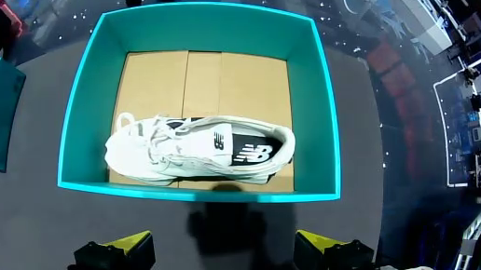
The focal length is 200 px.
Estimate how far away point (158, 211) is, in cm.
33.5
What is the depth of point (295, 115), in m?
0.349
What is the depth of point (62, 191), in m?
0.320
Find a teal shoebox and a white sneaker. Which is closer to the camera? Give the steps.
Teal shoebox: pixel (177, 26), depth ≈ 28.7 cm
White sneaker: pixel (158, 150), depth ≈ 25.6 cm
Depths: 25.6 < 28.7
Closer: white sneaker
